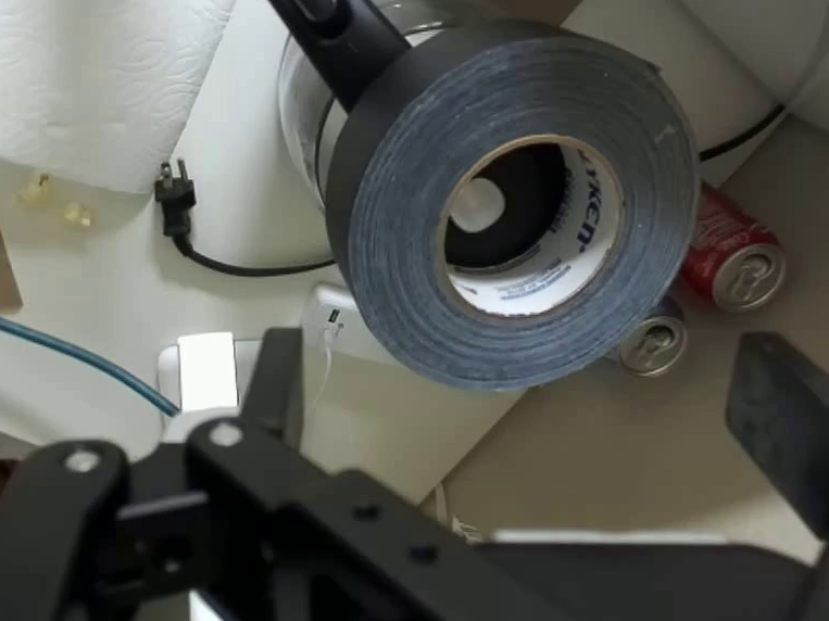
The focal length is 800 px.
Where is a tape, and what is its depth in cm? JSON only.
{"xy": [512, 88], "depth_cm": 28.8}
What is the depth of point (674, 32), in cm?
57.5
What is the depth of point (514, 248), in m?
0.379
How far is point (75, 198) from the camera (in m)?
0.563
